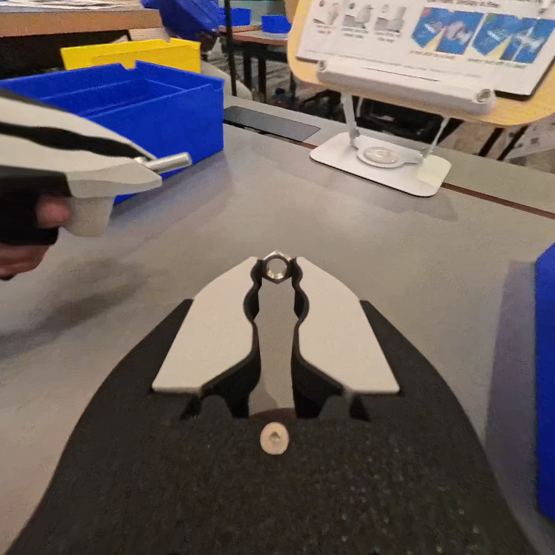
Depth-wise, which is further back, pixel 85,62 or pixel 243,279?
=> pixel 85,62
Which sits in front relative to the camera, pixel 89,9 or pixel 290,12?
=> pixel 89,9
What's the distance to pixel 386,387 from the camera position in mm? Number only.
=> 63
What's the camera depth reading for pixel 397,60 in mm? Number only.
=> 280
camera to pixel 365,371 distance pls
I need it in mm. Number only.
=> 67
Between pixel 85,62 and pixel 290,12, what's the distance in mm? Number only.
=> 2265
